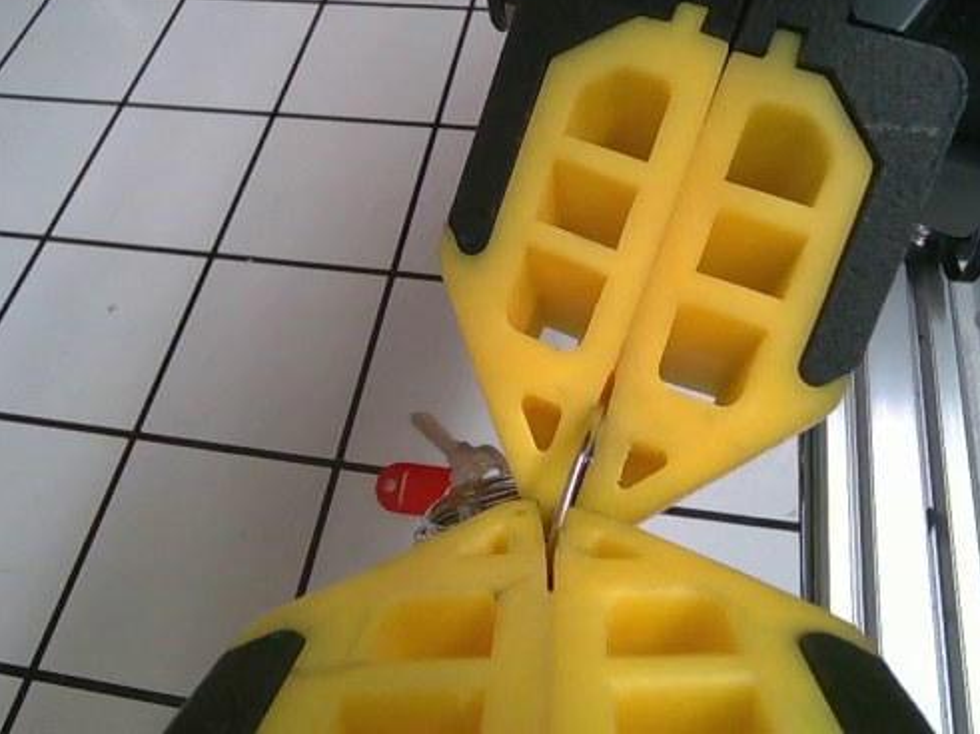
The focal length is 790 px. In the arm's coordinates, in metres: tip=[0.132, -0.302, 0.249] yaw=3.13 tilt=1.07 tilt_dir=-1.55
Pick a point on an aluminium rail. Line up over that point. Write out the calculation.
Aluminium rail: at (967, 495)
Spot straight below the gripper: (581, 717)
Error right in the image ≈ 0.161 m
Error up in the image ≈ 0.079 m
Image right, in the arm's axes = (cos(yaw), sin(yaw)) = (cos(3.13), sin(3.13)) = (-1.000, 0.012)
Image up, in the arm's axes = (-sin(yaw), cos(yaw)) = (-0.012, -1.000)
Move = error right · image right + error up · image up = 0.161 · (-1.000, 0.012) + 0.079 · (-0.012, -1.000) = (-0.162, -0.077) m
New position = tip + move = (0.132, -0.302) + (-0.162, -0.077) = (-0.030, -0.379) m
Distance to move = √((-0.162)² + (-0.077)²) = 0.179 m
Lined up already (within 0.02 m)? 0.179 ≥ 0.02, so no
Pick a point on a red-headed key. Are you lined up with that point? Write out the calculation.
Red-headed key: at (412, 483)
Spot straight below the gripper: (581, 717)
Error right in the image ≈ -0.070 m
Error up in the image ≈ 0.088 m
Image right, in the arm's axes = (cos(yaw), sin(yaw)) = (cos(3.13), sin(3.13)) = (-1.000, 0.012)
Image up, in the arm's axes = (-sin(yaw), cos(yaw)) = (-0.012, -1.000)
Move = error right · image right + error up · image up = -0.070 · (-1.000, 0.012) + 0.088 · (-0.012, -1.000) = (0.069, -0.089) m
New position = tip + move = (0.132, -0.302) + (0.069, -0.089) = (0.201, -0.391) m
Distance to move = √(0.069² + (-0.089)²) = 0.113 m
Lined up (within 0.02 m)? 0.113 ≥ 0.02, so no
